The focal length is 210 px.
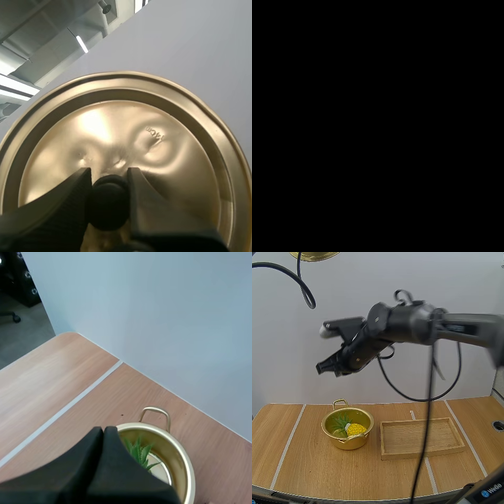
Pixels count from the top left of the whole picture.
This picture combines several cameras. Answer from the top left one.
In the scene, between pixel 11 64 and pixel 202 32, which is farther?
pixel 11 64

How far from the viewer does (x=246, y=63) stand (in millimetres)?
322

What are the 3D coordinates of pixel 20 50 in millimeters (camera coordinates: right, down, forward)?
(-808, -581, 1562)

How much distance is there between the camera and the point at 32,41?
1553 millimetres

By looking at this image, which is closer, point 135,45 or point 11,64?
point 135,45

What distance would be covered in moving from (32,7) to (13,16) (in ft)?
0.448

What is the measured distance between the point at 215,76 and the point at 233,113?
6.8 centimetres

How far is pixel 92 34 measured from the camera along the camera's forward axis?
1616mm

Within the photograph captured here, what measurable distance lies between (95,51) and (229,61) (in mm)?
214

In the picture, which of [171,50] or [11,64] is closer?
[171,50]

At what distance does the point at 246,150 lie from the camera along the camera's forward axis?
328 millimetres

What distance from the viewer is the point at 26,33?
4.860ft

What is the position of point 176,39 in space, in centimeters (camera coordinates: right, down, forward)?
(8.0, -13.8, 32.0)

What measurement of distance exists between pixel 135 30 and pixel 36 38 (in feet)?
4.934

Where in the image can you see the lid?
(170,131)

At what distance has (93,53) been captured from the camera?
30.3 cm

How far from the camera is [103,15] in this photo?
62.55 inches

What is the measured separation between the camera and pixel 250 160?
0.328 meters
